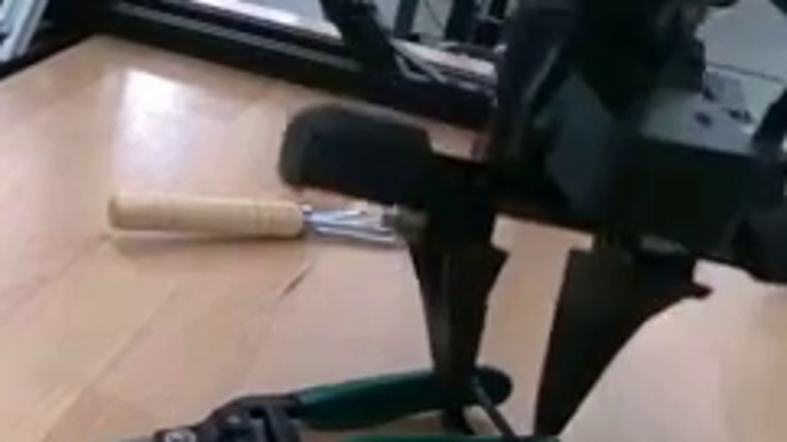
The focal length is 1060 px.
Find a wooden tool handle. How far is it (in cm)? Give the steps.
Pixel: (141, 212)
Edges: (108, 212), (300, 219)
Apparent size = sqrt((300 - 108)**2 + (219 - 212)**2) = 192 px
True size ~ 9.2 cm
Distance from the camera = focal length * true size / apparent size = 1060 * 9.2 / 192 = 50.8 cm
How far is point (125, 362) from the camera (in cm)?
39.4
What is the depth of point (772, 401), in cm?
45.5
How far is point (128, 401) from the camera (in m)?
0.373
